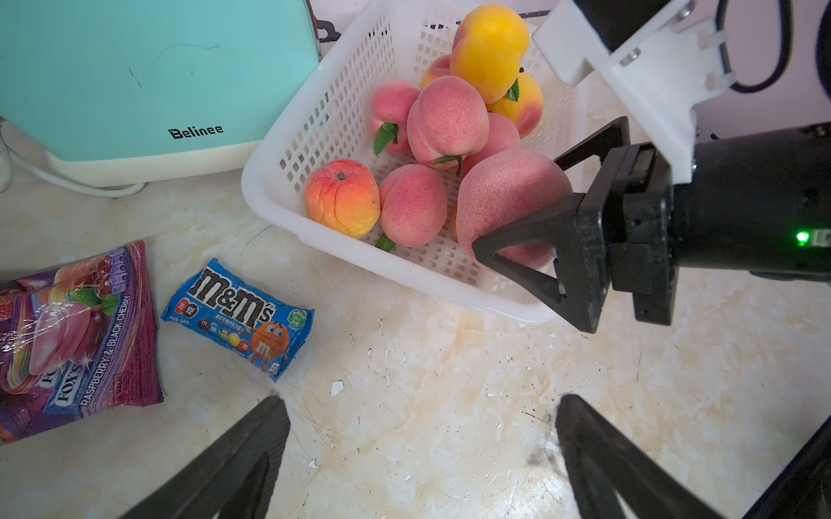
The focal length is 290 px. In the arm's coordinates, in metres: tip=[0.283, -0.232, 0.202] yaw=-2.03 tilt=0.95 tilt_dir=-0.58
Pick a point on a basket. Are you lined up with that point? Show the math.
Basket: pixel (405, 273)
Where the gripper would land if it went straight down: (385, 410)
Offset right in the picture ≈ 0.004 m
Offset up in the picture ≈ 0.079 m
Picture right, in the arm's axes = (cos(yaw), sin(yaw)) = (cos(-2.03), sin(-2.03)) = (-0.443, -0.896)
Picture up, in the arm's axes = (-sin(yaw), cos(yaw)) = (0.896, -0.443)
Move = offset right * picture right + offset up * picture up = 0.004 * (-0.443, -0.896) + 0.079 * (0.896, -0.443) = (0.069, -0.039) m
New position = tip + move = (0.283, -0.232) + (0.069, -0.039) = (0.352, -0.271) m
Length of the move = sqrt(0.069^2 + (-0.039)^2) = 0.079 m
Lined up (within 0.02 m)? 0.079 >= 0.02, so no
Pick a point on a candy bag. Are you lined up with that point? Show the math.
Candy bag: pixel (76, 331)
Where the gripper would land if it went straight down: (385, 410)
Offset right in the picture ≈ -0.243 m
Offset up in the picture ≈ 0.052 m
Picture right, in the arm's axes = (cos(yaw), sin(yaw)) = (cos(-2.03), sin(-2.03)) = (-0.443, -0.896)
Picture up, in the arm's axes = (-sin(yaw), cos(yaw)) = (0.896, -0.443)
Move = offset right * picture right + offset up * picture up = -0.243 * (-0.443, -0.896) + 0.052 * (0.896, -0.443) = (0.154, 0.195) m
New position = tip + move = (0.283, -0.232) + (0.154, 0.195) = (0.437, -0.037) m
Length of the move = sqrt(0.154^2 + 0.195^2) = 0.248 m
Lined up (within 0.02 m)? 0.248 >= 0.02, so no
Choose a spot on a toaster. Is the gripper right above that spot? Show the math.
Toaster: pixel (135, 68)
Where the gripper would land if it went straight down: (385, 410)
Offset right in the picture ≈ -0.202 m
Offset up in the picture ≈ 0.212 m
Picture right, in the arm's axes = (cos(yaw), sin(yaw)) = (cos(-2.03), sin(-2.03)) = (-0.443, -0.896)
Picture up, in the arm's axes = (-sin(yaw), cos(yaw)) = (0.896, -0.443)
Move = offset right * picture right + offset up * picture up = -0.202 * (-0.443, -0.896) + 0.212 * (0.896, -0.443) = (0.279, 0.087) m
New position = tip + move = (0.283, -0.232) + (0.279, 0.087) = (0.562, -0.145) m
Length of the move = sqrt(0.279^2 + 0.087^2) = 0.292 m
Lined up (within 0.02 m)? 0.292 >= 0.02, so no
